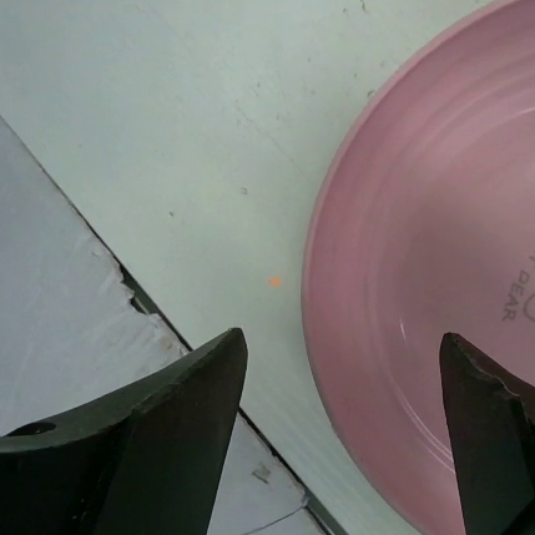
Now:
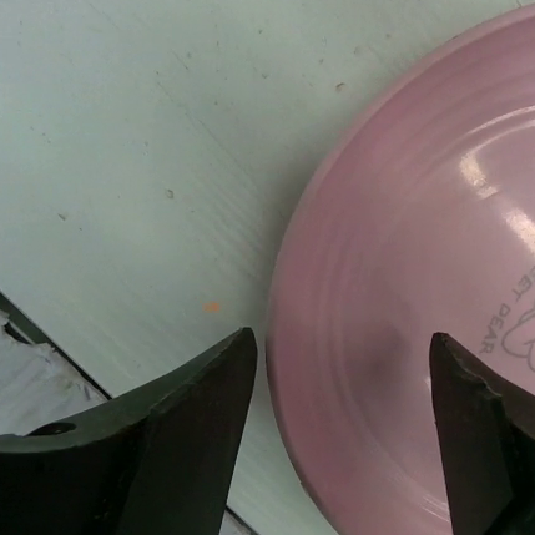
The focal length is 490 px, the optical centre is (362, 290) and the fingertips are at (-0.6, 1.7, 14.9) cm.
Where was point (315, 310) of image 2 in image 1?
[349, 280]
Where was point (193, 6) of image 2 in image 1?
[262, 49]
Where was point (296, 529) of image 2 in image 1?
[342, 489]
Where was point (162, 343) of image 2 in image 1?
[236, 312]
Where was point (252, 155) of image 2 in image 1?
[304, 154]
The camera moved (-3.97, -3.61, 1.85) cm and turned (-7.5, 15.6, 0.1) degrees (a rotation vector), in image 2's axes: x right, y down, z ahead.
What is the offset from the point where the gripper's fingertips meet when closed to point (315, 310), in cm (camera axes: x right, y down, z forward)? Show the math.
Same point in image 1: (349, 280)
Lens distortion: small
Corrected for the turn = (349, 280) rotated by (7.5, -15.6, -0.1) degrees = (210, 213)
Disparity in x = 210 - 315 = -105 px
Pixels from centre = 210 - 362 = -152 px
Depth = (focal length × move right - pixels from centre × move ahead) / disparity = (490 × (-3.97) - (-152) × 1.85) / (-105) = (-1945.3 - (-281.2)) / (-105) = -1664.1 / (-105) = 15.8 cm
Right of the camera = (x - centre x) × depth / focal length = (315 - 362) × 15.8 / 490 = -1.5 cm
Down from the camera = (y - centre y) × depth / focal length = (310 - 290) × 15.8 / 490 = 0.6 cm
Offset = (right, down, depth) - fingertips = (-1.5, 0.6, 15.8) - (-0.6, 1.7, 14.9) = (-0.9, -1.1, 0.9) cm
Would closing now pinch that exact spot? maybe
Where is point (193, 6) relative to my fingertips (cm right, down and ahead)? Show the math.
Same point in image 1: (262, 49)
Lens distortion: small
Corrected for the turn = (262, 49) rotated by (7.5, -15.6, -0.1) degrees = (94, -69)
Disparity in x = 94 - 193 = -99 px
Pixels from centre = 94 - 362 = -268 px
Depth = (focal length × move right - pixels from centre × move ahead) / disparity = (490 × (-3.97) - (-268) × 1.85) / (-99) = (-1945.3 - (-495.8)) / (-99) = -1449.5 / (-99) = 14.6 cm
Right of the camera ≈ -5.1 cm
Down from the camera ≈ -8.6 cm
Offset = (right, down, depth) - fingertips = (-5.1, -8.6, 14.6) - (-0.6, 1.7, 14.9) = (-4.5, -10.3, -0.3) cm
Would closing now pinch that exact spot? no
